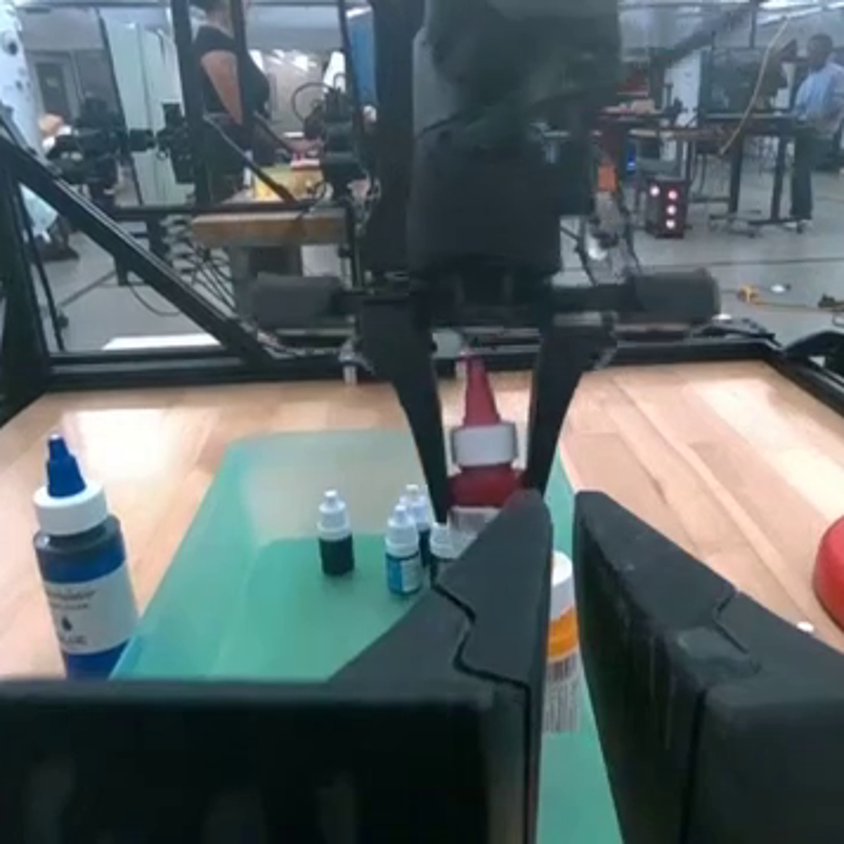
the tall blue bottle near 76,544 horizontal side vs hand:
left
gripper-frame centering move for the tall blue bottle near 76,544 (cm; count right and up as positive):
[-16.1, -8.5]
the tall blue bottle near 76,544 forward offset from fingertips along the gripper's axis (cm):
15.0
